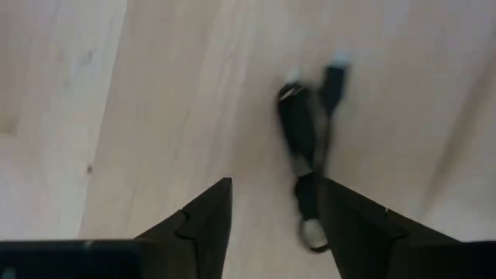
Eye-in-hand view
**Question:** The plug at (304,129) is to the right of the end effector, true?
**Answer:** Yes.

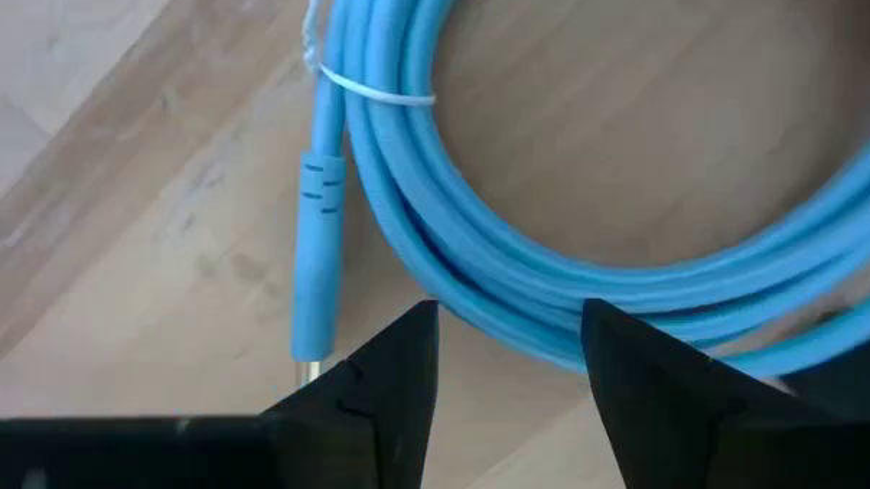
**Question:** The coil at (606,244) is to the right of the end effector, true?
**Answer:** Yes.

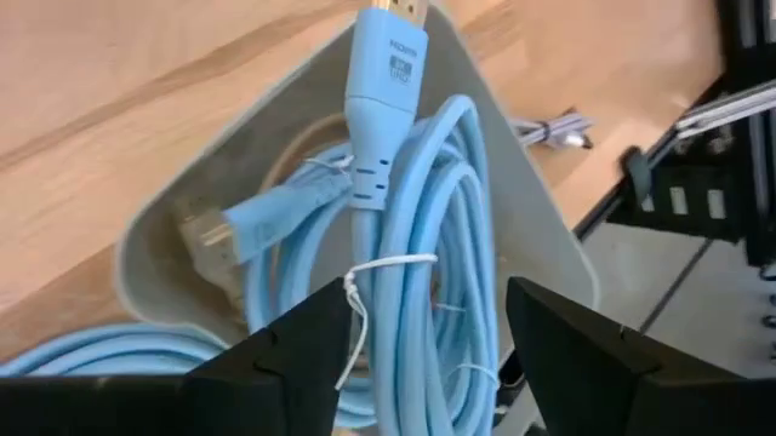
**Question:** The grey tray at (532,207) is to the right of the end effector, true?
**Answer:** Yes.

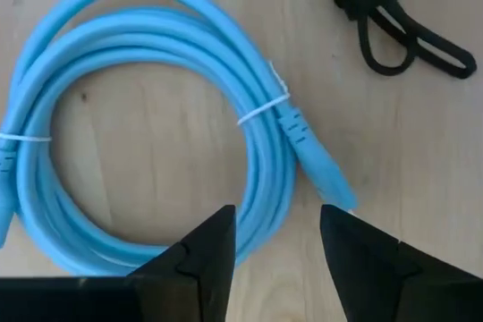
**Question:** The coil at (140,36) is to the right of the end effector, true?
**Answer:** No.

